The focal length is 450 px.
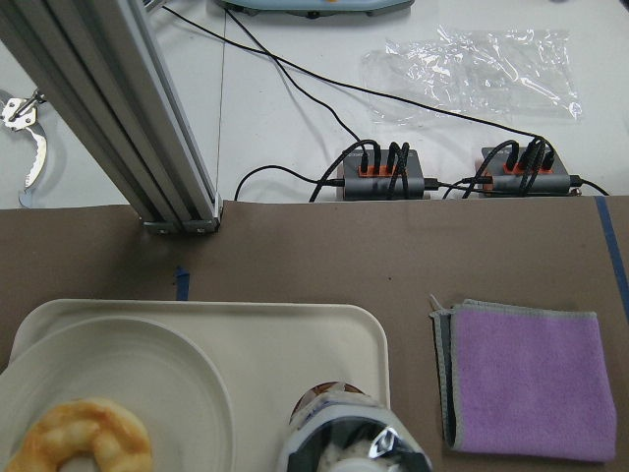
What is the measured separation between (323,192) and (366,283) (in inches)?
6.92

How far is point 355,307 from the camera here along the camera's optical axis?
39.1cm

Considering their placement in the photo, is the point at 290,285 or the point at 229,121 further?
the point at 229,121

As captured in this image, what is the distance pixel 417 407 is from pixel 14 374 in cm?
31.6

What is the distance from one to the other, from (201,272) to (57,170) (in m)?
0.29

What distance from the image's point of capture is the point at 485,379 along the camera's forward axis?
36.7cm

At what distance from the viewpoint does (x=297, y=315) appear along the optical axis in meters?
0.40

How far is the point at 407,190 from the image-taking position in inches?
19.97

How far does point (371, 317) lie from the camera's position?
0.39 m

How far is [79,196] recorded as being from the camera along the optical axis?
1.811ft

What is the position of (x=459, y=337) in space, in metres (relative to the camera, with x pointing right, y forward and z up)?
(0.121, 0.383, -0.087)

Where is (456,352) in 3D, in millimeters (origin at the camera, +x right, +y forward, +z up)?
(117, 378, -98)

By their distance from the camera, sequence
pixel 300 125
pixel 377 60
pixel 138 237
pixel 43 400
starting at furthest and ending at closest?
pixel 377 60 > pixel 300 125 > pixel 138 237 > pixel 43 400

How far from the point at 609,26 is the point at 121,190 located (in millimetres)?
727

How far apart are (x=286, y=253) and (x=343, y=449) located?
251 mm

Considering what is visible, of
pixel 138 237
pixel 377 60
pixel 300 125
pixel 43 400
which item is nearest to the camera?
pixel 43 400

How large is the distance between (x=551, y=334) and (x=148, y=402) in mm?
335

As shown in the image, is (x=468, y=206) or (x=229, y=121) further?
(x=229, y=121)

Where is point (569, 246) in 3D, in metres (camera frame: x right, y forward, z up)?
(0.239, 0.428, -0.011)

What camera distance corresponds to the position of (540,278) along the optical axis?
16.33 inches

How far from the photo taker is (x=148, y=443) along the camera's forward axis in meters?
0.33

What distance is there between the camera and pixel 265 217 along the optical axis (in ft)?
1.41

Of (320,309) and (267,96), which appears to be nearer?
(320,309)
